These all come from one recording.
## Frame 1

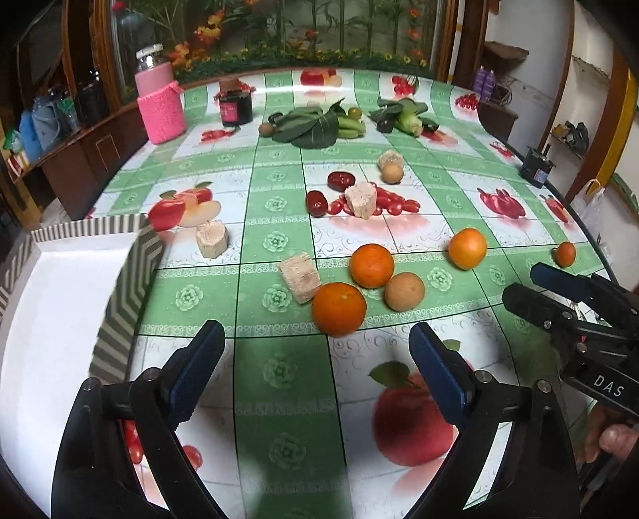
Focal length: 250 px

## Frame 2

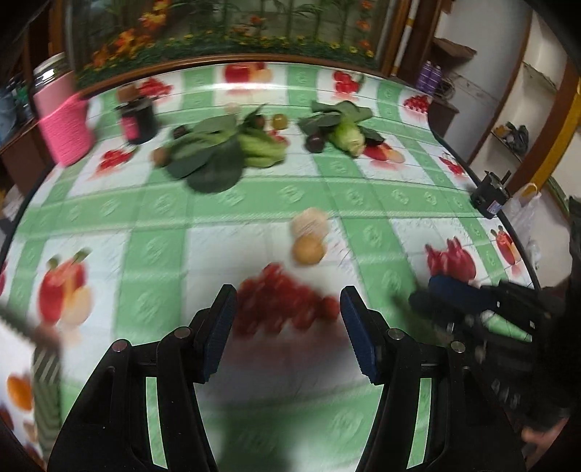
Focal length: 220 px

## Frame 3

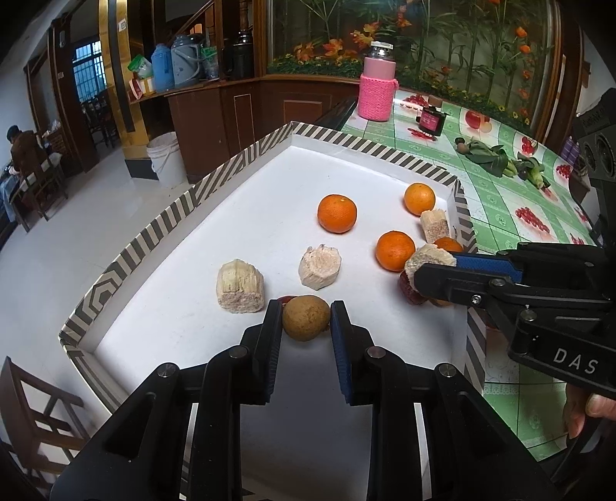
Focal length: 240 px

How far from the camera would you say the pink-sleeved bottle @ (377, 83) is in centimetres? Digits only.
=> 38.1
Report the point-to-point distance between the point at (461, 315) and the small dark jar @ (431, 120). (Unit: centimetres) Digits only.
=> 46.2
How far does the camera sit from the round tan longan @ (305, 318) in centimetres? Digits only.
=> 10.9
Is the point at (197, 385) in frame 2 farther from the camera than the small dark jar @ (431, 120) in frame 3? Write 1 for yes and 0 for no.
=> 0
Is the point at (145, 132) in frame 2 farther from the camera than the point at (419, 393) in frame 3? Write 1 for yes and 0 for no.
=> 1
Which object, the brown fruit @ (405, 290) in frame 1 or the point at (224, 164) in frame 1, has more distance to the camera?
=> point at (224, 164) in frame 1
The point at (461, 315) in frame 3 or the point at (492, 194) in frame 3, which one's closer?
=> point at (461, 315) in frame 3
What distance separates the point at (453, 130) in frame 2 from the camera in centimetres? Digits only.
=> 116.0
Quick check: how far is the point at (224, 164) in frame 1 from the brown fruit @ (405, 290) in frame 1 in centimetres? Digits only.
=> 25.6
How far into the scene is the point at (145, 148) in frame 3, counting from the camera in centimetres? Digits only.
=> 143.8
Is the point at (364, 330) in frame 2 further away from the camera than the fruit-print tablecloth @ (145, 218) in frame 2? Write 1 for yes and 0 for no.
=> 0
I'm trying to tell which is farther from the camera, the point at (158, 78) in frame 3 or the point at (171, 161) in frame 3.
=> point at (171, 161) in frame 3
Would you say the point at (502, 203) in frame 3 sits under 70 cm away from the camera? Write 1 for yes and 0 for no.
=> 1
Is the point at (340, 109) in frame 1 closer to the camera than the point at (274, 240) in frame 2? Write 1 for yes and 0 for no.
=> 0
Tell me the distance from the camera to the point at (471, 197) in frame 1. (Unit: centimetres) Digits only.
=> 25.6
